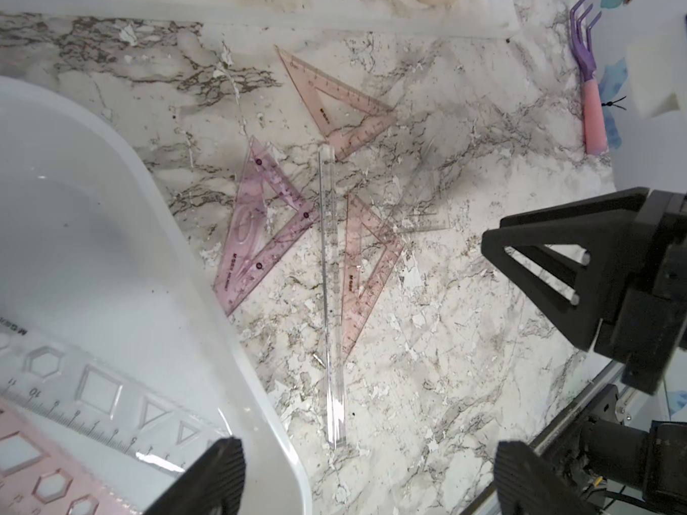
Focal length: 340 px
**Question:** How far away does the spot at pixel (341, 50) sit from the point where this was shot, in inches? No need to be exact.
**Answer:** 11 inches

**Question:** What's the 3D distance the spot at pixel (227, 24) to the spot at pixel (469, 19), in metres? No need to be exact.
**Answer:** 0.25 metres

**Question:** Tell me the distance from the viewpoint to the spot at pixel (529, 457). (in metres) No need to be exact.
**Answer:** 0.08 metres

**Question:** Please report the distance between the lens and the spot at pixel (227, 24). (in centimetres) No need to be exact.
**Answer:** 24 centimetres

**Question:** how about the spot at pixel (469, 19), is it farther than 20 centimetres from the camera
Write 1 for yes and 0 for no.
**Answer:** 1

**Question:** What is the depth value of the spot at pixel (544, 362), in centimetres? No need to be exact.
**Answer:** 40 centimetres

